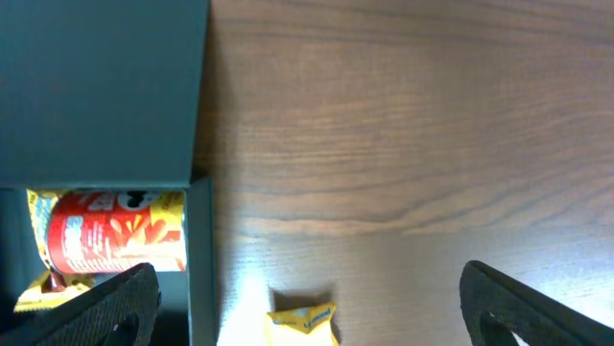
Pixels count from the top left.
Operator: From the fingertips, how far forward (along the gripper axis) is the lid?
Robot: 18.7 cm
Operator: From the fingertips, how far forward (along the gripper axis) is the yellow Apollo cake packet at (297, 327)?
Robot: 13.6 cm
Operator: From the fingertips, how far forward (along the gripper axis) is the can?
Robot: 11.8 cm
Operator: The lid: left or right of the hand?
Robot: left
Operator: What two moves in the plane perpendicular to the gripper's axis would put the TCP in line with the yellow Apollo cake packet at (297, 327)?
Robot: 0.7 cm left, then 18.7 cm down
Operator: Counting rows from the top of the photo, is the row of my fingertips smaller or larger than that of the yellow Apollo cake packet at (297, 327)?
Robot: smaller
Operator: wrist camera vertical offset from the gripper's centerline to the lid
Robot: 4.9 cm up
